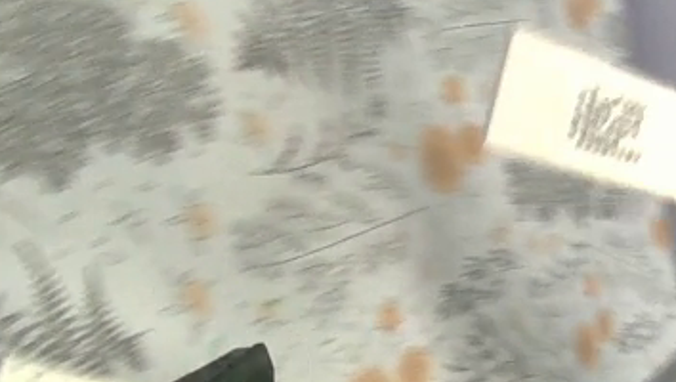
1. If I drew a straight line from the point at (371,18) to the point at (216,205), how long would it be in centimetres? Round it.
18
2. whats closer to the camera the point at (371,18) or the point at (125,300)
point at (125,300)
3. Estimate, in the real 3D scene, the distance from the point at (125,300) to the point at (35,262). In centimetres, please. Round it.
4
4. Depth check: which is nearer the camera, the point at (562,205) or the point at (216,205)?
point at (216,205)
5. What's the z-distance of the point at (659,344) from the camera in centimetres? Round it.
75
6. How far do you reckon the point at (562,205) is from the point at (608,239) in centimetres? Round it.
8
